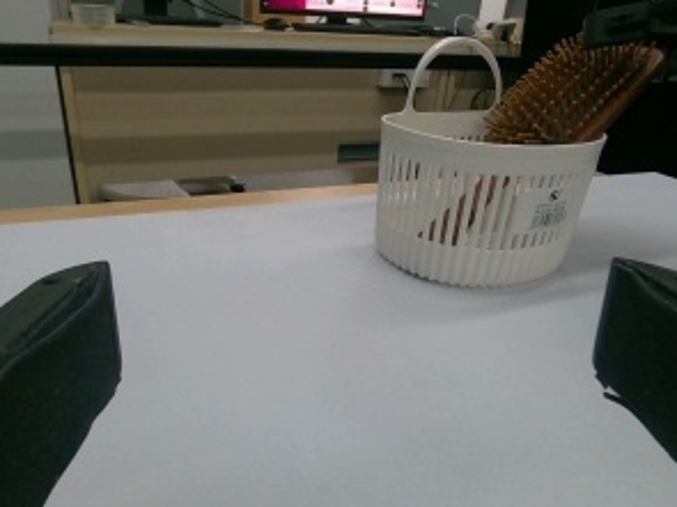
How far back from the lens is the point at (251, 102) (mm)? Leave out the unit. 1430
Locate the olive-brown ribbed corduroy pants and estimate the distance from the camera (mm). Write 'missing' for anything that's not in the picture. missing
